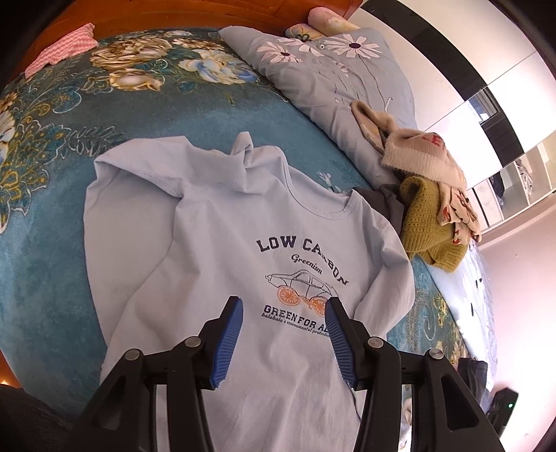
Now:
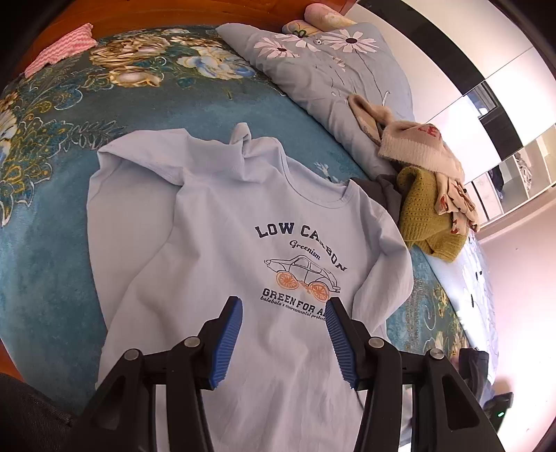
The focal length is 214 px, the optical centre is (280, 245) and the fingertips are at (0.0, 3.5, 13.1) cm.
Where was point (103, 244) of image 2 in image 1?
[101, 258]
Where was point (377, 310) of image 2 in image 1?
[377, 324]
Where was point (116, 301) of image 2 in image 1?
[115, 317]
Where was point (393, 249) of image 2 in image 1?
[395, 261]
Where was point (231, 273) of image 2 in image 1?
[231, 288]
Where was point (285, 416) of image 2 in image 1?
[285, 428]
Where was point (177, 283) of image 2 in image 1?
[177, 301]
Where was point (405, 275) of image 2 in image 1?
[406, 287]
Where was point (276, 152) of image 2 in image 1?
[278, 162]
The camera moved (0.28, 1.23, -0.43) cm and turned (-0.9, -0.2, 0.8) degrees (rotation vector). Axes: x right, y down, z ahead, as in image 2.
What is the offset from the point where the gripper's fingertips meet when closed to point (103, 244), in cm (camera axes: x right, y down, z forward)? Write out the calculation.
Same point in image 1: (101, 258)
Lens distortion: too large to triangulate
Depth by eye ≈ 14.5 cm
Right of the camera ≈ -16.2 cm
Down from the camera ≈ 0.0 cm
From the fingertips = (right, down, depth) - fingertips = (-16.2, 0.0, 14.5) - (0.0, 3.5, 13.1) = (-16.2, -3.5, 1.4) cm
Between the fingers? no
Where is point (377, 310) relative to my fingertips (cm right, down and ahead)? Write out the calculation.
Same point in image 1: (377, 324)
Lens distortion: too large to triangulate
Depth by eye ≈ 25.7 cm
Right of the camera ≈ 13.0 cm
Down from the camera ≈ 8.8 cm
From the fingertips = (right, down, depth) - fingertips = (13.0, 8.8, 25.7) - (0.0, 3.5, 13.1) = (13.0, 5.3, 12.6) cm
Between the fingers? no
